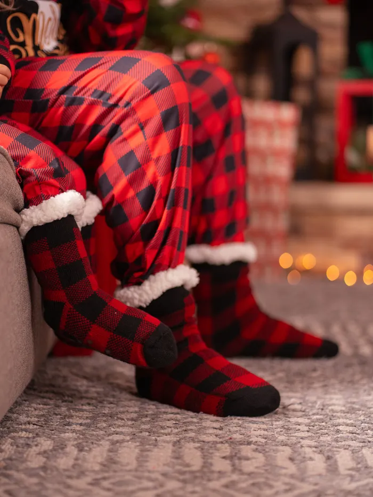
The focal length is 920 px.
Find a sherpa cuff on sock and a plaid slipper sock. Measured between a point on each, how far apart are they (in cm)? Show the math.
Sherpa cuff on sock: pixel (157, 285), depth ≈ 127.2 cm
Plaid slipper sock: pixel (90, 302), depth ≈ 121.1 cm
Offset across the image ≈ 8.8 cm
Depth offset = 127.2 - 121.1 = 6.1 cm
Straight-line distance = √(offset across the image² + depth offset²) = √(8.8² + 6.1²) = 10.7 cm
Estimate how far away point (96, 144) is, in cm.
130.4
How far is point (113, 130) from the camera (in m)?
1.298
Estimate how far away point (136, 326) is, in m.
1.216
